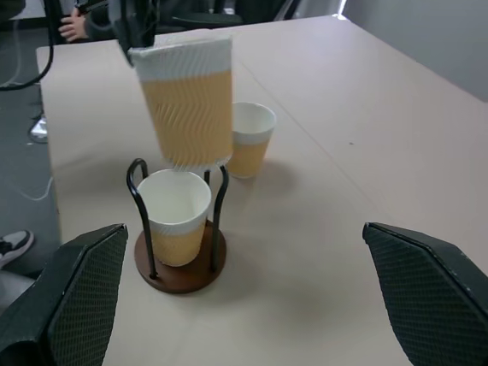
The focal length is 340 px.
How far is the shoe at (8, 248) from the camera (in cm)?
134.6
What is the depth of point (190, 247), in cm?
33.9
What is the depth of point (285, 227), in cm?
42.1
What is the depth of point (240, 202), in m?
0.444
